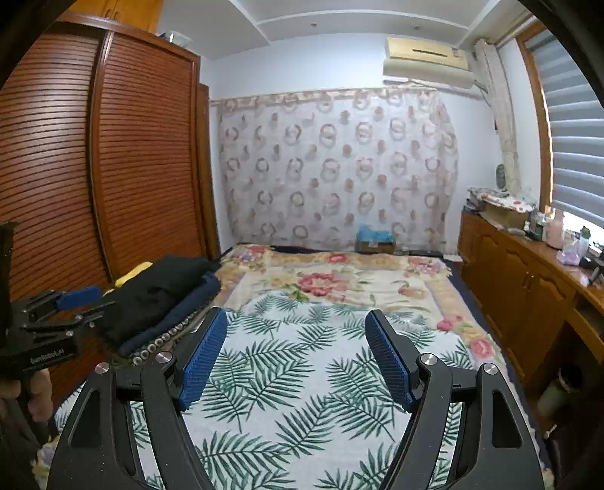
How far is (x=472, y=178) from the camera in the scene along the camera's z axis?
1.63m

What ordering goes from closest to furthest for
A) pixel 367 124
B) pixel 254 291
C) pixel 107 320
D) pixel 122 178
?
pixel 107 320
pixel 122 178
pixel 254 291
pixel 367 124

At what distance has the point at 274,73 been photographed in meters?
1.76

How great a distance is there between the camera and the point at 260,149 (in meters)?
2.04

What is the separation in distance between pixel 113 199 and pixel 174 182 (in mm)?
422

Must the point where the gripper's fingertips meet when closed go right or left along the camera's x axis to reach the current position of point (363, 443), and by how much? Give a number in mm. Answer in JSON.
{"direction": "right", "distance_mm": 86}

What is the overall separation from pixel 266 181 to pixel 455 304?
1.85 meters

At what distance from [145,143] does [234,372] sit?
106.2 cm

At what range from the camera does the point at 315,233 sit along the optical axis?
2191mm

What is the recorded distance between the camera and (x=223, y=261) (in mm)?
1408

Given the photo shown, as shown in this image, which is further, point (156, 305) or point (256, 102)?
point (256, 102)

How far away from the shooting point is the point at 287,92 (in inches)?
70.71

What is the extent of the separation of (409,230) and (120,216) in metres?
2.11

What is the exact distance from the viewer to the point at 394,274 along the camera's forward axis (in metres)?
1.21

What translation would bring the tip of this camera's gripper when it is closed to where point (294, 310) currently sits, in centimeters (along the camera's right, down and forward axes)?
(-0.4, 17.1, 65.6)

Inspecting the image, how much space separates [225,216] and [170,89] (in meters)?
1.55

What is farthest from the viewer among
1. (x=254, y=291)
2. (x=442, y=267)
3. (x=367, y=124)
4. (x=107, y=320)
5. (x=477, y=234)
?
(x=367, y=124)

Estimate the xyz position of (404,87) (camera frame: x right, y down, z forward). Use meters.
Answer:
(0.970, -1.440, 1.516)

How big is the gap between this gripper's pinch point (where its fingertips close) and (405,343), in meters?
0.06

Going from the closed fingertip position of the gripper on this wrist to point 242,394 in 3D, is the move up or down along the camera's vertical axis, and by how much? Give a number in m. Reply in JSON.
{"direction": "down", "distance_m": 0.185}

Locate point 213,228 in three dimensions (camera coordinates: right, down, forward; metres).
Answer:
(-0.832, -0.228, 2.280)

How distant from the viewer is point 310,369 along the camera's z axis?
1.148 ft

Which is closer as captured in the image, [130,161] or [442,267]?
[130,161]

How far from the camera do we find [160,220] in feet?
3.37

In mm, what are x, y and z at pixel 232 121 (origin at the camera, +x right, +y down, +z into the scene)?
(-614, -1270, 1996)

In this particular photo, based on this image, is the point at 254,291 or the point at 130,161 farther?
the point at 254,291

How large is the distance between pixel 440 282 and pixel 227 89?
8.152 ft
